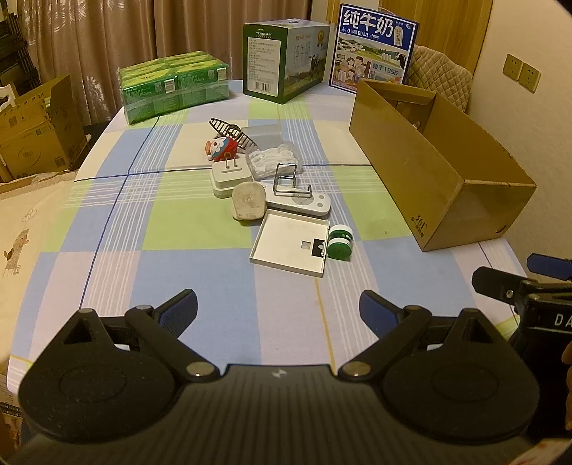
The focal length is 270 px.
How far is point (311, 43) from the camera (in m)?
0.58
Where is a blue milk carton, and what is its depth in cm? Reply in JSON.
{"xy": [374, 50], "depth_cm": 58.3}
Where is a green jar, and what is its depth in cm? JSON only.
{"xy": [340, 242], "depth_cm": 30.6}
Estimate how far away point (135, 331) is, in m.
0.08
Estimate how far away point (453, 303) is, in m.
0.28
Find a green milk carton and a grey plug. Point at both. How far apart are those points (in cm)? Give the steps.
Green milk carton: pixel (284, 61), depth: about 52.4 cm
Grey plug: pixel (247, 203), depth: about 34.0 cm
Offset in the image plane: about 35.1 cm
Depth offset = 52.4 - 34.0 = 18.4 cm
Distance = sqrt(offset in the image plane^2 + depth offset^2) = sqrt(35.1^2 + 18.4^2) = 39.6 cm
